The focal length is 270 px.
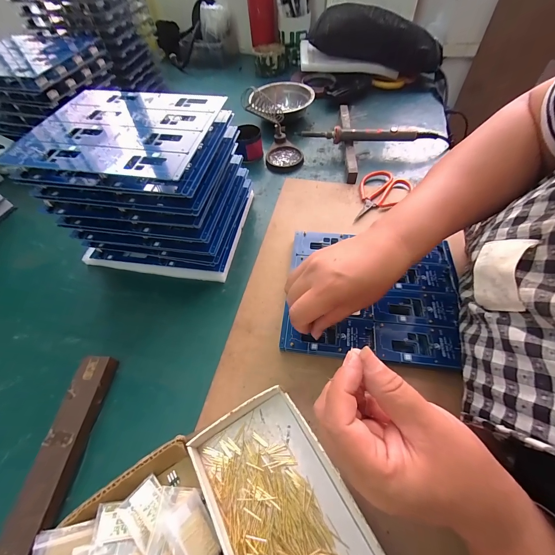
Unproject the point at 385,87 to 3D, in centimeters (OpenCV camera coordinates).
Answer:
(23.7, -41.9, 58.5)

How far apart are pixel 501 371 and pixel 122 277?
0.41 m

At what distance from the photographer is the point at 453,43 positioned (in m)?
0.62

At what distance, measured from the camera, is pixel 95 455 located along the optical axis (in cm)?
24.8

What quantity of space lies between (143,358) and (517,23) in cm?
94.0

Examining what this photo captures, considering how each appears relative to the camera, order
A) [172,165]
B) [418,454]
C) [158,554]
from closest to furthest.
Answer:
[418,454]
[158,554]
[172,165]

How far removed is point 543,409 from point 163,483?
27.4 centimetres

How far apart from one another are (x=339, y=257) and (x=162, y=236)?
0.20m

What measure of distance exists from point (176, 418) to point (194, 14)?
975 millimetres

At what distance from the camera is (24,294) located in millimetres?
357

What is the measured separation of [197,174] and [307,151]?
0.28 metres

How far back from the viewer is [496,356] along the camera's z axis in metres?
0.19

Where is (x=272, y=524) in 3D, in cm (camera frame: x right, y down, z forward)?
(-0.4, 19.2, 20.6)

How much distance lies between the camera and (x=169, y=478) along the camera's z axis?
8.73 inches

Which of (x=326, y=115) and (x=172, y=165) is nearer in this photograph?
(x=172, y=165)

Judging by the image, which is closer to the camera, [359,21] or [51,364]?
[51,364]

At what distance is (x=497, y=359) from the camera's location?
18.7cm

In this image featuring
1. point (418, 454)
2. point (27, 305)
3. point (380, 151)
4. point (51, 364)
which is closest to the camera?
point (418, 454)

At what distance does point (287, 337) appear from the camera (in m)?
0.28

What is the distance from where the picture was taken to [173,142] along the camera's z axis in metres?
0.27

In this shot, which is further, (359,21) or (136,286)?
(359,21)

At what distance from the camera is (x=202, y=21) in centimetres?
67.3

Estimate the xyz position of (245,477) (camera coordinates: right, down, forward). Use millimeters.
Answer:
(-27, 168, 223)
